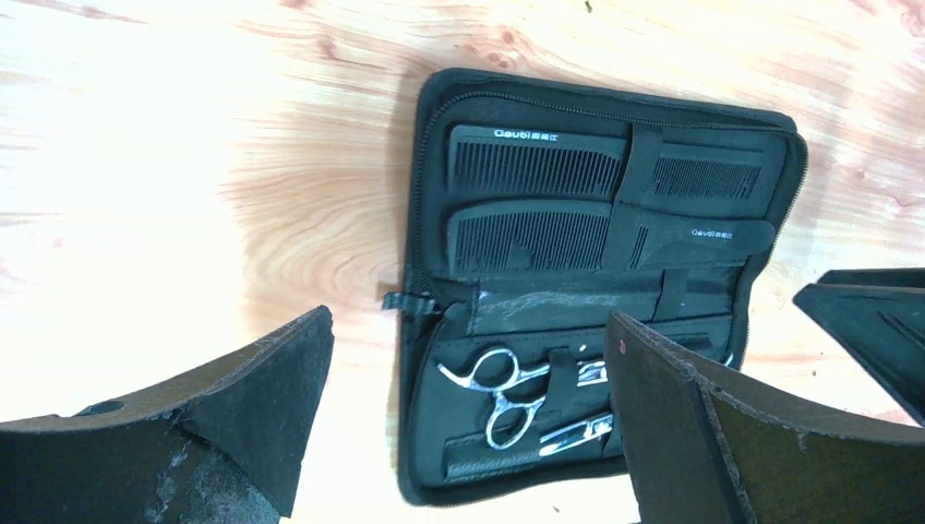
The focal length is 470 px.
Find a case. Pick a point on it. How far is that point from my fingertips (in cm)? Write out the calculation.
Where the fingertips would meet: at (466, 321), depth ≈ 14.9 cm
Case: at (602, 197), depth ≈ 23.3 cm
Forward = object depth - fingertip depth = 23.3 - 14.9 = 8.4 cm
Right of the fingertips ≈ 6.7 cm
Down from the fingertips ≈ -5.2 cm
Distance = √(forward² + right² + down²) = √(8.4² + 6.7² + (-5.2)²) = 11.9 cm
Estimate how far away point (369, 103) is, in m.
0.196
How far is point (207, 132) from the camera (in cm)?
17.7
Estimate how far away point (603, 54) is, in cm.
22.7
